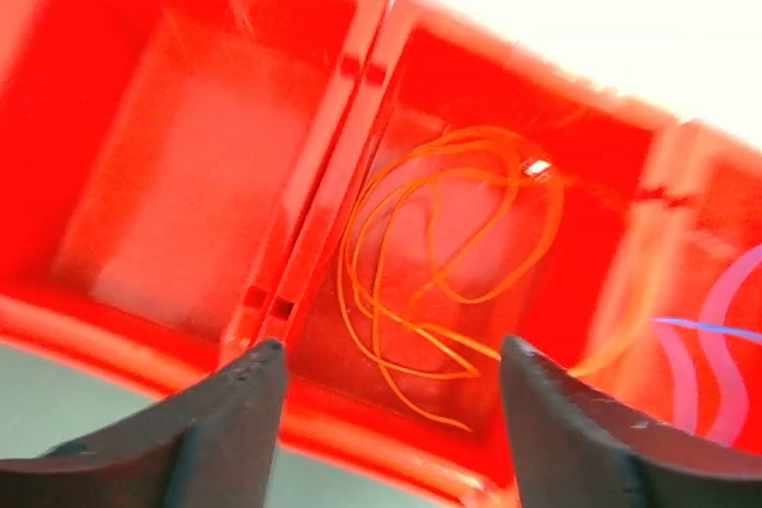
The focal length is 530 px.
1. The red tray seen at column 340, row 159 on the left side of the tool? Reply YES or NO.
YES
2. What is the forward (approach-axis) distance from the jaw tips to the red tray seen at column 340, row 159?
7.2 cm
